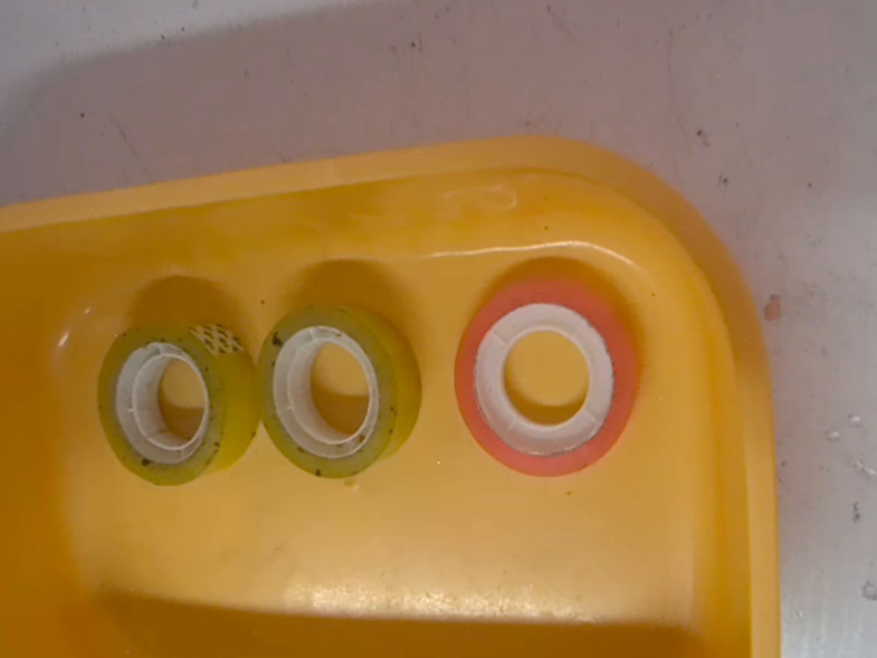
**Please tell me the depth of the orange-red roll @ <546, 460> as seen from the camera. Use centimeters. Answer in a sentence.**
The range from the camera to the orange-red roll @ <546, 460> is 21.6 cm.

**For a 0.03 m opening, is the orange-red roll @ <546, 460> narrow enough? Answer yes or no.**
no

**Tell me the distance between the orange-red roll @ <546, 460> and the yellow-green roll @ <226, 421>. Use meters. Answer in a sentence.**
From the orange-red roll @ <546, 460> to the yellow-green roll @ <226, 421> it is 0.100 m.

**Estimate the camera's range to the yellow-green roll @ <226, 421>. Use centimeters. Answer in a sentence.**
From where the picture was taken, the yellow-green roll @ <226, 421> is about 23.1 cm away.

